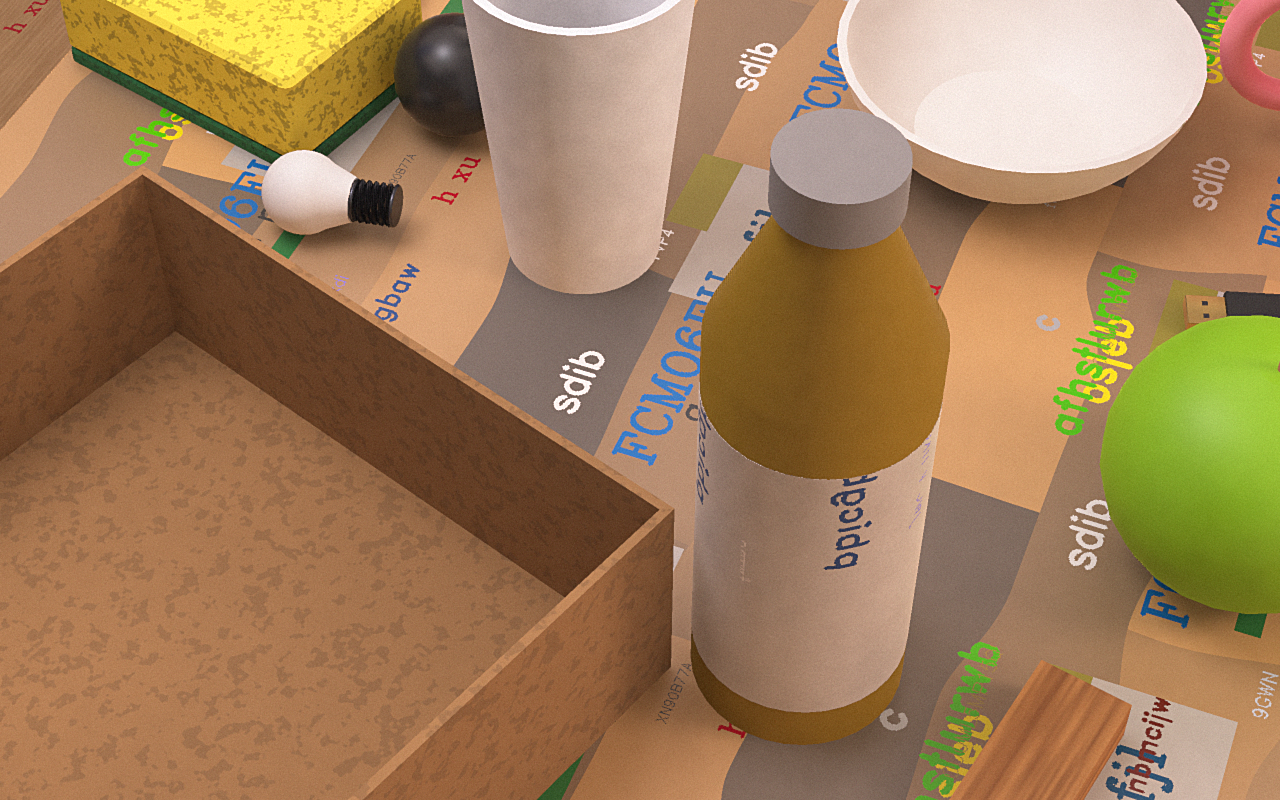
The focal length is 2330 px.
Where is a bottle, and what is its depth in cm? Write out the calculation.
Pixel: (816, 441)
Edge pixels: (698, 420), (937, 432)
Apparent span = sqrt((937 - 698)^2 + (432 - 420)^2) = 239 px
Actual span: about 5.5 cm
Depth = focal length * actual span / apparent span = 2330 * 5.5 / 239 = 53.6 cm
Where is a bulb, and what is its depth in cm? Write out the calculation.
Pixel: (325, 195)
Edge pixels: (261, 192), (402, 192)
Apparent span = 402 - 261 = 141 px
Actual span: about 4.3 cm
Depth = focal length * actual span / apparent span = 2330 * 4.3 / 141 = 71.1 cm
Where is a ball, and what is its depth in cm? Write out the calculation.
Pixel: (439, 77)
Edge pixels: (424, 21), (445, 135)
Apparent span = sqrt((445 - 424)^2 + (135 - 21)^2) = 116 px
Actual span: about 3.7 cm
Depth = focal length * actual span / apparent span = 2330 * 3.7 / 116 = 74.3 cm
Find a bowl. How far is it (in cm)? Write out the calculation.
Pixel: (1025, 88)
Edge pixels: (855, 102), (1197, 102)
Apparent span = 1197 - 855 = 342 px
Actual span: about 10.5 cm
Depth = focal length * actual span / apparent span = 2330 * 10.5 / 342 = 71.5 cm
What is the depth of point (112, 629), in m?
0.626
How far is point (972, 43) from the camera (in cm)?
78.0
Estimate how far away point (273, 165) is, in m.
0.720
